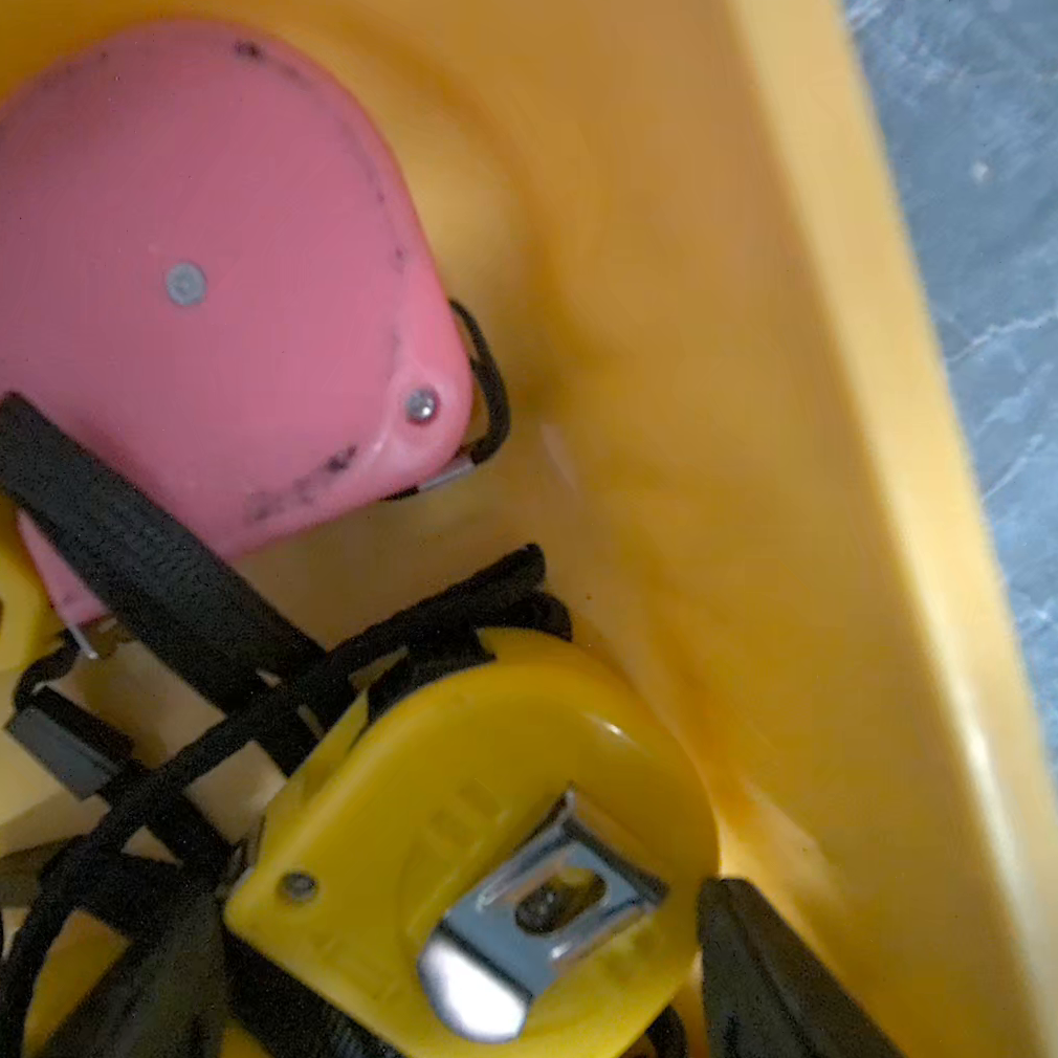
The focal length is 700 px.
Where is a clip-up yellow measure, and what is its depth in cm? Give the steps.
Location: (488, 835)
Edge pixels: (328, 734), (678, 985)
Size in the image = sqrt((678 - 328)^2 + (985 - 734)^2) = 431 px
Actual size: about 5.2 cm
Distance from the camera = focal length * actual size / size in the image = 700 * 5.2 / 431 = 8.4 cm
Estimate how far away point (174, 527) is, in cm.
7.9
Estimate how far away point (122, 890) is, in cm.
9.4
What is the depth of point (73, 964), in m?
0.093
